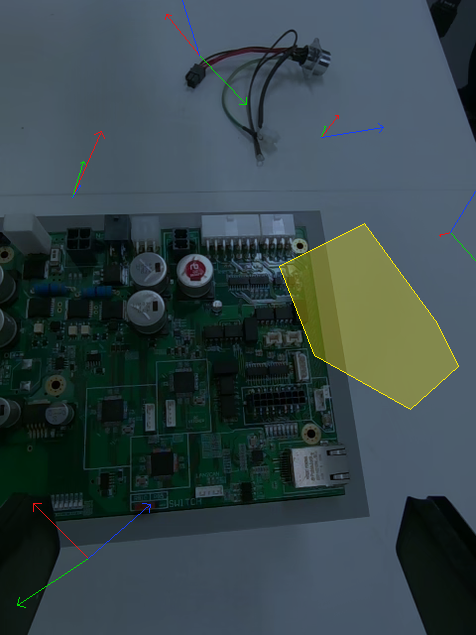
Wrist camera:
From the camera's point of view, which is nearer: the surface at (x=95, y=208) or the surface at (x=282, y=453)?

surface at (x=282, y=453)

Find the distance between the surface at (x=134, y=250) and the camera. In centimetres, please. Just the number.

20

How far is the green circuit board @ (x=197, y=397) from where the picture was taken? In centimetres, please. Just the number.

19

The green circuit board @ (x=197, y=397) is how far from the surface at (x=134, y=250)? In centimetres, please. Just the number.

8

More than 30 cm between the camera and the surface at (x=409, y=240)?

yes

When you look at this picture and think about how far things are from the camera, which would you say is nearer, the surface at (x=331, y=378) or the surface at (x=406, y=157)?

surface at (x=331, y=378)

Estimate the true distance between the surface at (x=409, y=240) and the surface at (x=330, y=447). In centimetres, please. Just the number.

29

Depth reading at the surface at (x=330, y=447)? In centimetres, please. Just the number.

17

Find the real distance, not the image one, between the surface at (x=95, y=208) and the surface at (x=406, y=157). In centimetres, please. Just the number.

34

